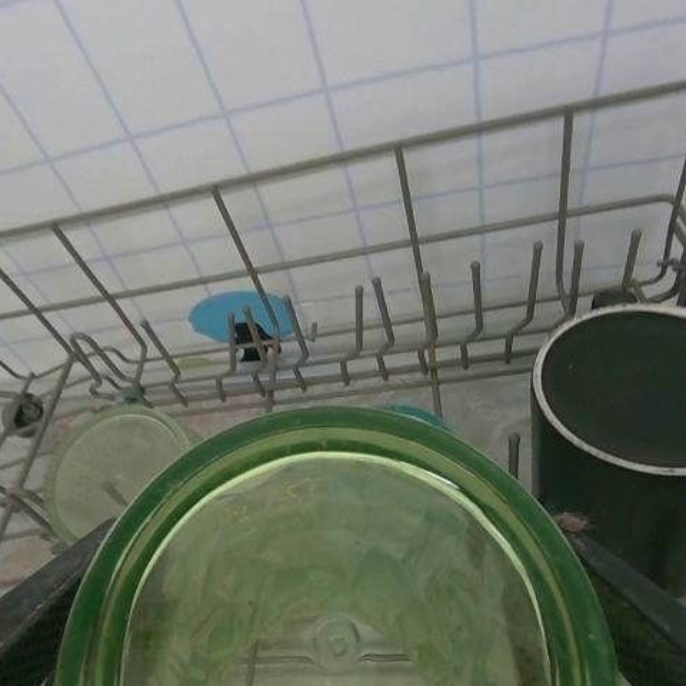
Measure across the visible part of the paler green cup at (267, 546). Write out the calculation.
True size ~ 6.4 cm
Edge pixels: (102, 546), (569, 546)
Size in pixels = 569 - 102 = 467 px
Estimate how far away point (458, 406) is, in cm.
37.2
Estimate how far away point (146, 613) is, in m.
0.08
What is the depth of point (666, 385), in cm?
19.4
